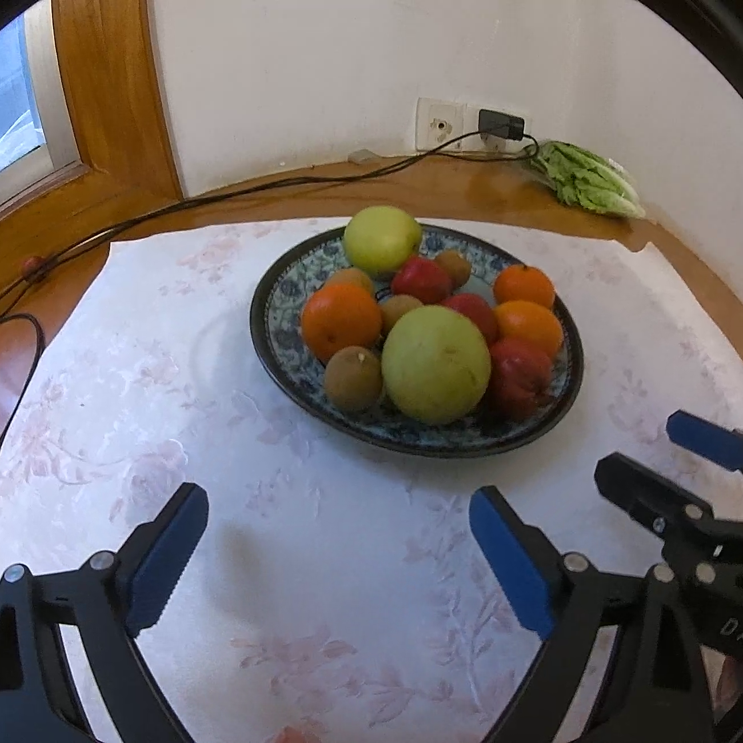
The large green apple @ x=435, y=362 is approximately 4.0 cm in width.
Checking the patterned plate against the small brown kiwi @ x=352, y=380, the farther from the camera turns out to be the patterned plate.
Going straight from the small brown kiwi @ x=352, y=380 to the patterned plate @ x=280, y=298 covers 7.9 cm.
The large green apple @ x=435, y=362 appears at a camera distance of 11.2 cm.
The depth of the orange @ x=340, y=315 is 13.9 cm.
